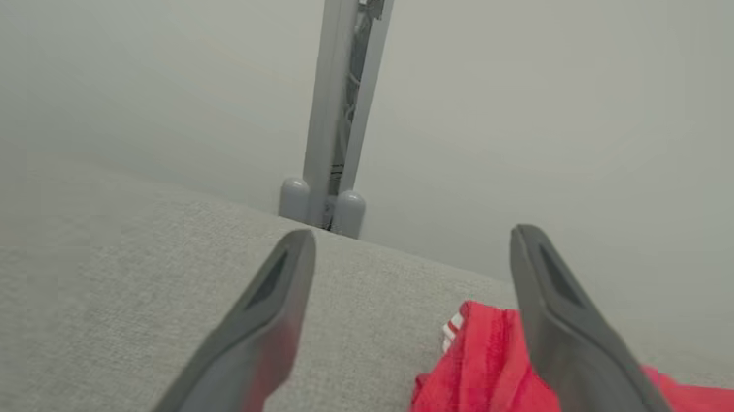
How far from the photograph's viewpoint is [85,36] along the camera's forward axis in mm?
637

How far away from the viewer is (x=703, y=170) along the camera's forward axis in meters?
0.51

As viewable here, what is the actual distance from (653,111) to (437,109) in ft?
0.77

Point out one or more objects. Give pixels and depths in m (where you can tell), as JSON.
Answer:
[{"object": "garment", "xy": [484, 387]}, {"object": "post", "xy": [347, 1], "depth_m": 0.534}]

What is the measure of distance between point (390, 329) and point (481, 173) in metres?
0.35

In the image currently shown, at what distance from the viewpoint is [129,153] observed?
0.70 meters

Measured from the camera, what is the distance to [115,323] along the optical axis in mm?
252

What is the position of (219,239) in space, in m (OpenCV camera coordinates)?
(-0.097, 0.022, 0.329)

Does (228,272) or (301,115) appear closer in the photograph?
(228,272)

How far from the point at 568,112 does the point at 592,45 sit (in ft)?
0.24

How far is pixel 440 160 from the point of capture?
1.940 feet

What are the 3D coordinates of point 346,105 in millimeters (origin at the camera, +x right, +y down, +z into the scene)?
(-25, -123, 598)

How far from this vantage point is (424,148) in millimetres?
589

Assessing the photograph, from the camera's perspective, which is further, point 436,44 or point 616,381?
point 436,44

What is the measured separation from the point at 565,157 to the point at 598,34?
0.14m

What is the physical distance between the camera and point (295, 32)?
0.56m

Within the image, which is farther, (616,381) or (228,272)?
(228,272)

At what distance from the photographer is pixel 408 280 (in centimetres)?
32.2
